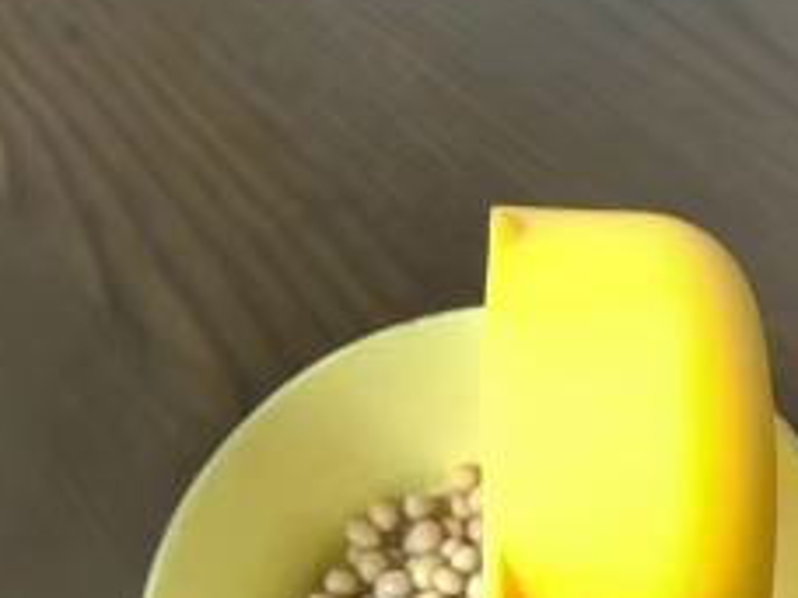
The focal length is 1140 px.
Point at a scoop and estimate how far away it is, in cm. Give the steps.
Position in the image: (631, 407)
Edge pixels: (486, 480), (770, 483)
Apparent size = √((770 − 486)² + (483 − 480)²) = 284 px
Actual size ≈ 2.8 cm
Depth = focal length × actual size / apparent size = 1140 × 2.8 / 284 = 11.2 cm
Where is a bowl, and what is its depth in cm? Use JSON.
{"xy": [358, 438], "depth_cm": 23.3}
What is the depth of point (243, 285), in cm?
35.5
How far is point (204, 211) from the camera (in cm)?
37.7
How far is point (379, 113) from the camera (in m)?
0.390
